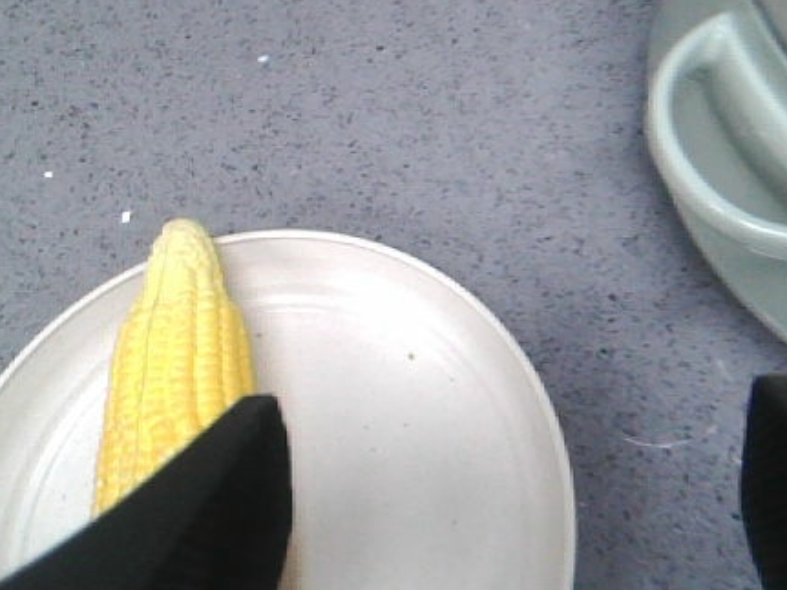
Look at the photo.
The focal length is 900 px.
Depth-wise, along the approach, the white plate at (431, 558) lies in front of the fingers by 5.1 inches.
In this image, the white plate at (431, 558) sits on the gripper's left.
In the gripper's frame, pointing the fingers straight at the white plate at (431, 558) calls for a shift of 1.0 inches left and 5.4 inches down.
